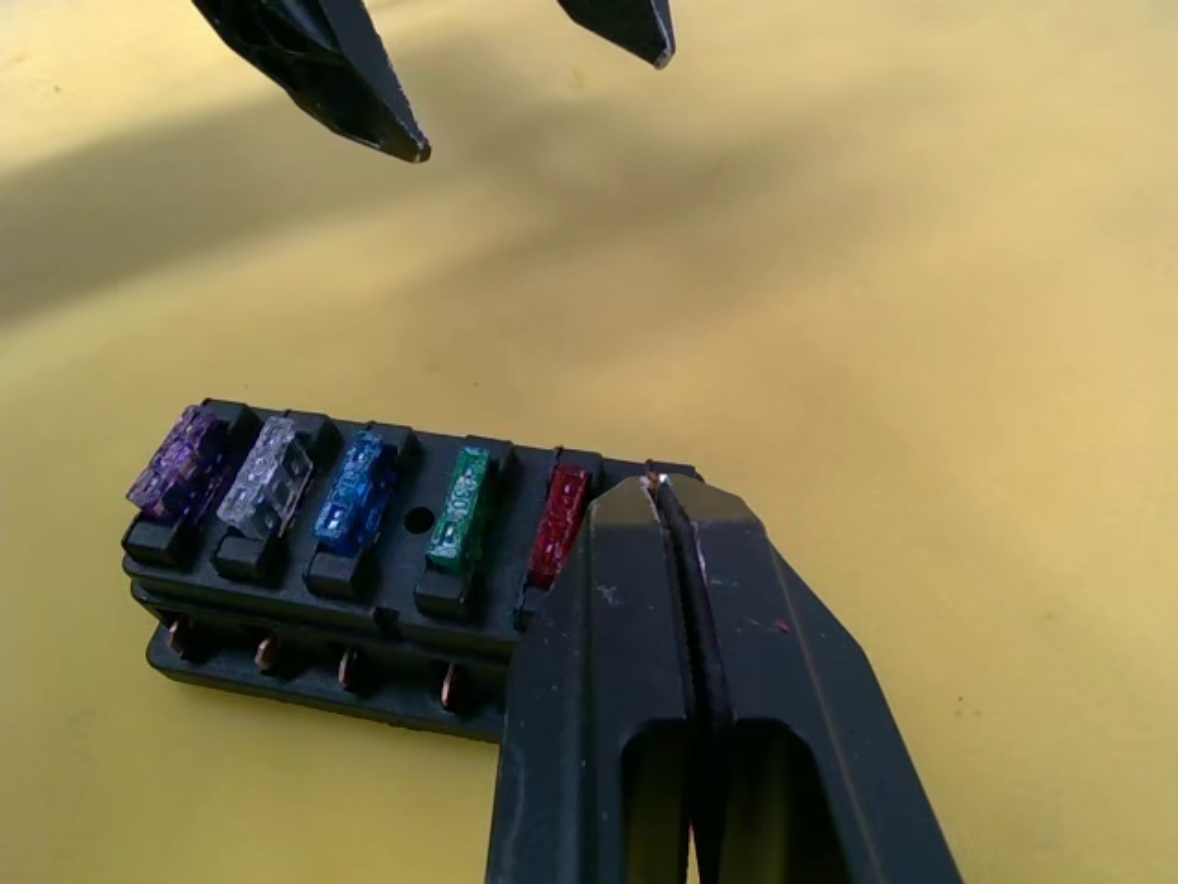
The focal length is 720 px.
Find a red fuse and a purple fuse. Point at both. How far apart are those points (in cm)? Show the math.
Red fuse: pixel (571, 479), depth ≈ 12.0 cm
Purple fuse: pixel (177, 487), depth ≈ 12.1 cm
Gap in the image plane ≈ 6.7 cm
Depth gap = 12.1 − 12.0 = 0.1 cm
Total distance = √(gap in the image plane² + depth gap²) = √(6.7² + 0.1²) = 6.7 cm
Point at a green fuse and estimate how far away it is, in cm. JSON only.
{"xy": [455, 538], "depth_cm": 11.5}
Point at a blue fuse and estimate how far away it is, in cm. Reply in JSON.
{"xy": [350, 516], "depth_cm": 11.7}
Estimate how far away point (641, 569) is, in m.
0.07
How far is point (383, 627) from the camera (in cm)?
11.7
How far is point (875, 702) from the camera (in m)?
0.06
